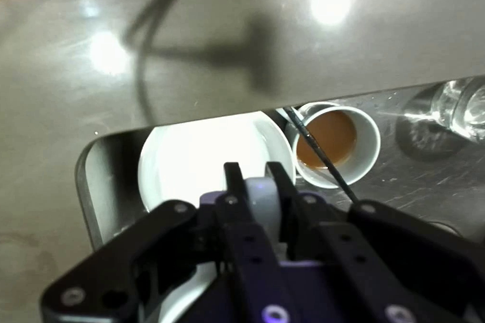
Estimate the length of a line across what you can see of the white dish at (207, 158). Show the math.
Actual size ≈ 15.7 cm
Edges: (138, 173), (290, 148)
Size in the image = √((290 - 138)² + (173 - 148)²) = 154 px
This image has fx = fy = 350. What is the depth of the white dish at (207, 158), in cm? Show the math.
Distance = focal length · actual size / size in the image = 350 · 15.7 / 154 = 35.7 cm
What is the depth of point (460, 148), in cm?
42.8
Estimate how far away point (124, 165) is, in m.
0.368
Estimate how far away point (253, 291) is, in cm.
7.7
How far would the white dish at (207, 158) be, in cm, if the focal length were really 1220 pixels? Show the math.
Distance = focal length · actual size / size in the image = 1220 · 15.7 / 154 = 124.4 cm
